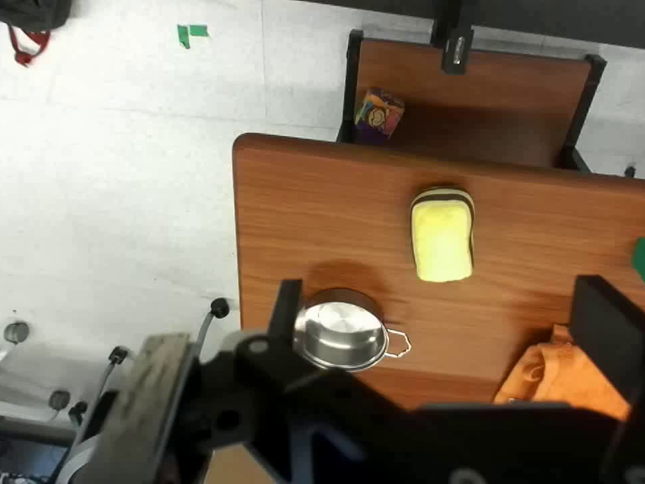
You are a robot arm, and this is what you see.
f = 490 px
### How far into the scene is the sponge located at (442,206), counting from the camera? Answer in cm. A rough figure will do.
40 centimetres, roughly.

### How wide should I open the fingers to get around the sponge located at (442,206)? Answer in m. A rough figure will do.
Just about 0.05 metres.

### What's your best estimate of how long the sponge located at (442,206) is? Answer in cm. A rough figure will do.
Looks like 8 centimetres.

